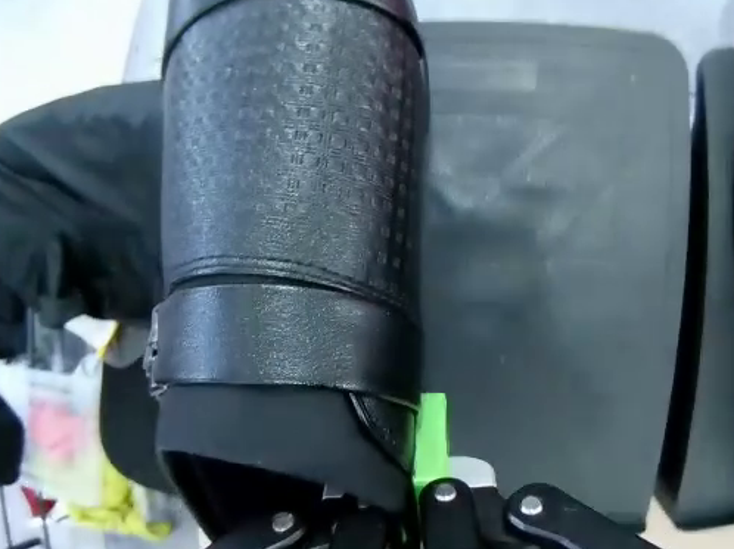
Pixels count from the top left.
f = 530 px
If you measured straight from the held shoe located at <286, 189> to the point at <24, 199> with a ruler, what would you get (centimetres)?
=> 71.8
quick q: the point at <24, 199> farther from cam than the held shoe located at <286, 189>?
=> yes
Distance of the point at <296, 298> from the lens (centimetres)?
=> 10.2
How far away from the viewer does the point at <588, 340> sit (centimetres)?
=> 23.2
